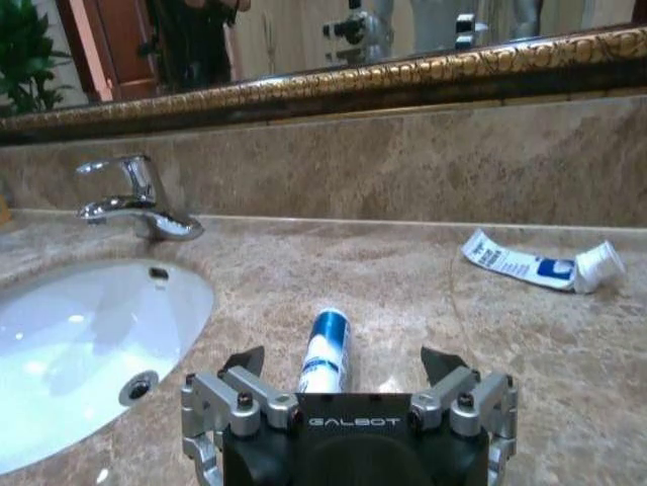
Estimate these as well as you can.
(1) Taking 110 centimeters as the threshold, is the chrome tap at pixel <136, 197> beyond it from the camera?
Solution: No
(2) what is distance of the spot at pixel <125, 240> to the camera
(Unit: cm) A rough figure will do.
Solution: ~64 centimeters
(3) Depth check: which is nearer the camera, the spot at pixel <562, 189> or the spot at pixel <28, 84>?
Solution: The spot at pixel <562, 189>
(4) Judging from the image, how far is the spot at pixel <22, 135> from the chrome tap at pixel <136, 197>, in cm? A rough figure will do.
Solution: ~52 centimeters
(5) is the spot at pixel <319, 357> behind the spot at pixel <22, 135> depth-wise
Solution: No
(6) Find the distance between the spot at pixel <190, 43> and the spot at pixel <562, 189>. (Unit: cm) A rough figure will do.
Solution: ~148 centimeters
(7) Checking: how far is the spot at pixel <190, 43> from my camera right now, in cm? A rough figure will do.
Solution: ~143 centimeters
